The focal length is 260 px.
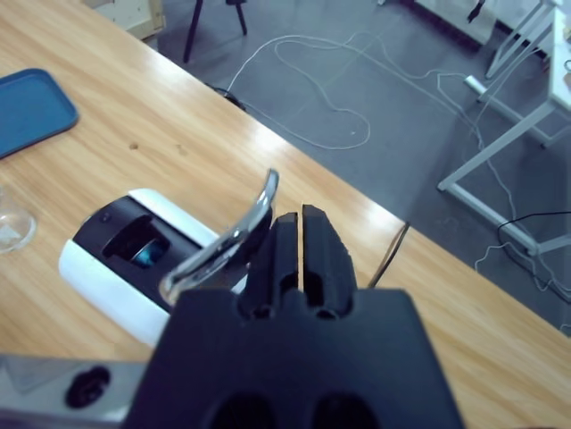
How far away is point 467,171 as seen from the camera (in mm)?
1539

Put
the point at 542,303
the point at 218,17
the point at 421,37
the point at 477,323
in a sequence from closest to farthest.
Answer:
the point at 477,323 < the point at 542,303 < the point at 218,17 < the point at 421,37

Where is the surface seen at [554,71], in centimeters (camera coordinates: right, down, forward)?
(121.3, -72.3, 116.7)

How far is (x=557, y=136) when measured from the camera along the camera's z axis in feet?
7.298

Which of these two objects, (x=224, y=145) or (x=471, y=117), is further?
(x=471, y=117)

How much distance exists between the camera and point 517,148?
84.55 inches

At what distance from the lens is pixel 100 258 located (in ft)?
0.613

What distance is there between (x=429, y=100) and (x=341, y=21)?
1.061m

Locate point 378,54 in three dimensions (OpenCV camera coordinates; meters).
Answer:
(0.727, -1.455, 2.232)

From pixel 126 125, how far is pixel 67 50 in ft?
0.791

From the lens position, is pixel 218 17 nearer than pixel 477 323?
No

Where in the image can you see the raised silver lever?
(234, 234)

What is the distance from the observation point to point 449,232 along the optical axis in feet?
5.190

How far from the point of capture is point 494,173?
1923 mm

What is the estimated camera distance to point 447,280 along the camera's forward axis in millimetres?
517

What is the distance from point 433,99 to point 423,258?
84.68 inches

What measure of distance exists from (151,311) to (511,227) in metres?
2.067

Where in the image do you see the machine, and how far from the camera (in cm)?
(106, 277), 18.6 cm

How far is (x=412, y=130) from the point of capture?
1.917 metres
